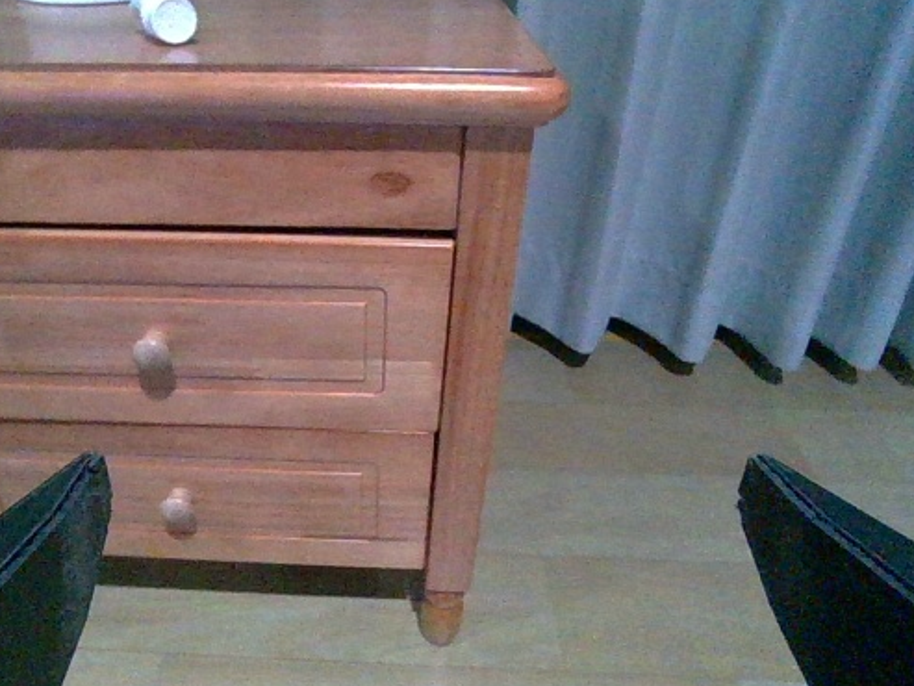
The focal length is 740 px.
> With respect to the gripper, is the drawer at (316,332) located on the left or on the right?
left
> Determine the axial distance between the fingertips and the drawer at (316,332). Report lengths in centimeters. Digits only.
33.1
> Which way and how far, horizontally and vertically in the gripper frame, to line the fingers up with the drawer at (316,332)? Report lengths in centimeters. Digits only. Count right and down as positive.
[-3.7, 17.7]
